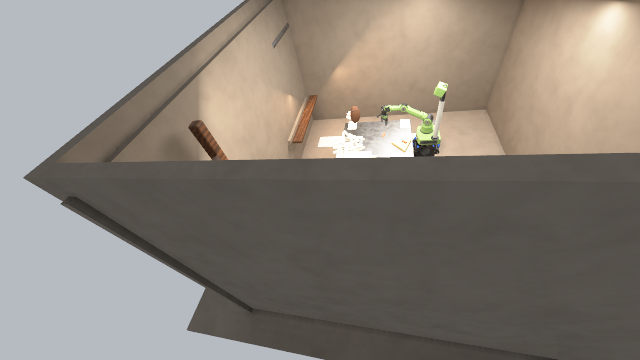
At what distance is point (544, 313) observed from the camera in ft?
4.419

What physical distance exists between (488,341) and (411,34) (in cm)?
400.8

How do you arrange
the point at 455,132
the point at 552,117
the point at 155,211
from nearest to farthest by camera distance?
the point at 155,211
the point at 552,117
the point at 455,132

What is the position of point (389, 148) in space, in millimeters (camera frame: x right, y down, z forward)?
(925, -419, 3205)

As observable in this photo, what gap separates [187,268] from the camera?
6.485ft

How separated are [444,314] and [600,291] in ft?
2.902

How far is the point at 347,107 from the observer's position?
16.148ft

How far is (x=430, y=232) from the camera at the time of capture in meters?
0.916

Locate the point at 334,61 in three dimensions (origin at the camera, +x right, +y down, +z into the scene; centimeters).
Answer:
(25.6, -209.5, 425.8)

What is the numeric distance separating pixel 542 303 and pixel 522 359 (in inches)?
60.32

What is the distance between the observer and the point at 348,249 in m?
1.163

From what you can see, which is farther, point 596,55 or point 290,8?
point 290,8

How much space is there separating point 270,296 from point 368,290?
109.9 centimetres

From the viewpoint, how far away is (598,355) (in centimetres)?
180.7

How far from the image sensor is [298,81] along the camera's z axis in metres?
4.414

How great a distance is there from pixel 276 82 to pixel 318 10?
133.9 cm

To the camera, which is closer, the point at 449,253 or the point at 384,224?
the point at 384,224

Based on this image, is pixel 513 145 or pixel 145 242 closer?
pixel 145 242

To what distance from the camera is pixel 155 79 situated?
177.9cm

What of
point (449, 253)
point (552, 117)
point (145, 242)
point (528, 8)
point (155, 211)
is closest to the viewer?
point (449, 253)

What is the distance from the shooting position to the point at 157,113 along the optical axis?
173.2cm

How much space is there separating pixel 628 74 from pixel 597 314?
72.17 inches

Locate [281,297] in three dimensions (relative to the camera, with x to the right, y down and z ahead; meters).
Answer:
(-0.355, 1.083, 2.219)
